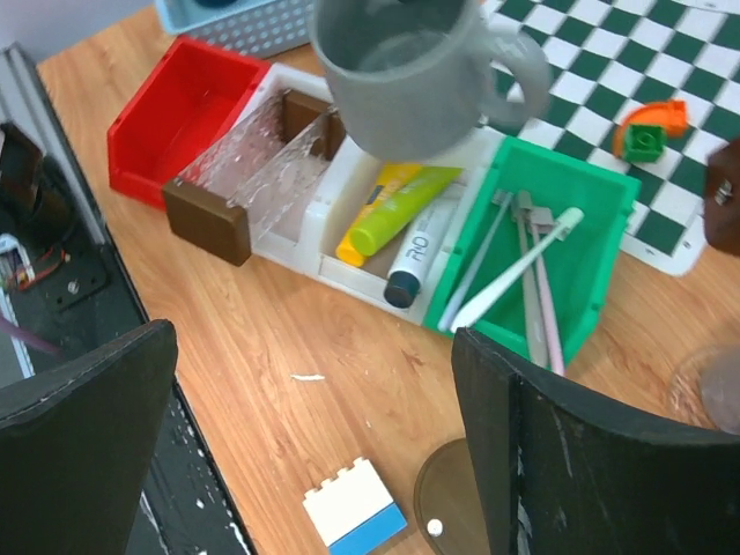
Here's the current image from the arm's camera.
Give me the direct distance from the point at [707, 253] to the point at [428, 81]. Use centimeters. 37.9 cm
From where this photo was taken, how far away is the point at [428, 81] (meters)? 0.256 m
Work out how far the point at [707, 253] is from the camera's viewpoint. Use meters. 0.491 m
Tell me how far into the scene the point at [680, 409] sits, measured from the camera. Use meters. 0.443 m
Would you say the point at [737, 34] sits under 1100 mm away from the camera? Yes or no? yes
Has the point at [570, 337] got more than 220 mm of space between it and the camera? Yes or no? yes
